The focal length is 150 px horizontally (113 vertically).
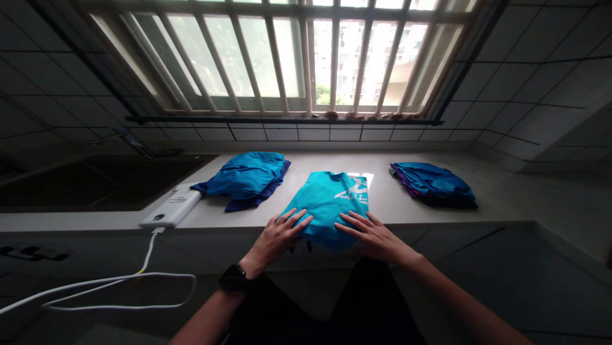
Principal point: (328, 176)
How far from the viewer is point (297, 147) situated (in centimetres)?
76.6

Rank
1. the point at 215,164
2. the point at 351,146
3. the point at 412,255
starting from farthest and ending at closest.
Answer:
the point at 351,146
the point at 215,164
the point at 412,255

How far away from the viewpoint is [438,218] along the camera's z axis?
0.392 meters

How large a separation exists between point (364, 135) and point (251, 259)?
71.8cm

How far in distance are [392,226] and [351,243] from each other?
12.7cm

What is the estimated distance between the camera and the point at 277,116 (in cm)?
64.7

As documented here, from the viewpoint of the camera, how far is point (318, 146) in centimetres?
76.4

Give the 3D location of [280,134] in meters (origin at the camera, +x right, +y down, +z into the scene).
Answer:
(-0.225, -0.264, 0.706)

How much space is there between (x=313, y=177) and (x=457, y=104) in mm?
713

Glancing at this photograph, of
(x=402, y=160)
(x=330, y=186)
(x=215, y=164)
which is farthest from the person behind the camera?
(x=402, y=160)

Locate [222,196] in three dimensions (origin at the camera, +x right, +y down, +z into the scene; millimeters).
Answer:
(-319, 77, 452)

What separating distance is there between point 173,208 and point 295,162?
1.380 feet

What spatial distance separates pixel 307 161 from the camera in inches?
26.57

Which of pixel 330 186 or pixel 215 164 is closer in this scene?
pixel 330 186

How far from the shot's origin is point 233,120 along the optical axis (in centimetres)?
64.5

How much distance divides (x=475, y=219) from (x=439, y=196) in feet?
0.346

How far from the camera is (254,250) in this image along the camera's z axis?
1.025 ft

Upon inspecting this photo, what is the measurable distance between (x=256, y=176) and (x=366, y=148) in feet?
1.852

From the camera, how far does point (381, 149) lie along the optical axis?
2.562 feet

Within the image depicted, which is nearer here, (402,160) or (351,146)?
(402,160)

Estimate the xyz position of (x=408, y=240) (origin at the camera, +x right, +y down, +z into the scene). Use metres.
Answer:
(0.277, 0.290, 0.525)

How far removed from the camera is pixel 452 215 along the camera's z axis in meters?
0.398
